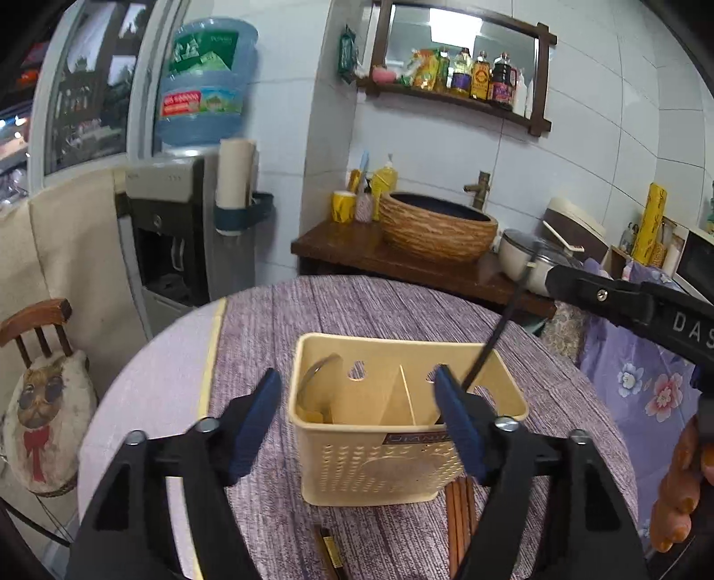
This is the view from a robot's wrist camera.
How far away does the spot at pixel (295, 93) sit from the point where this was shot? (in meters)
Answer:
Approximately 0.592 meters.
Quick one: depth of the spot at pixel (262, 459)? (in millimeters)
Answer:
Approximately 227 millimeters.
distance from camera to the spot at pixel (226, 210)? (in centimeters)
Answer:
Approximately 57.3 centimeters.
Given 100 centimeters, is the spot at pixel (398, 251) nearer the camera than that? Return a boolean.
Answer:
True
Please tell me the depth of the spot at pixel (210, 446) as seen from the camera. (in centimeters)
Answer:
Approximately 6.3 centimeters.
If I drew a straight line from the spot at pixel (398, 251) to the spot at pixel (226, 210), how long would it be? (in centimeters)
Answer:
Approximately 48.6 centimeters.
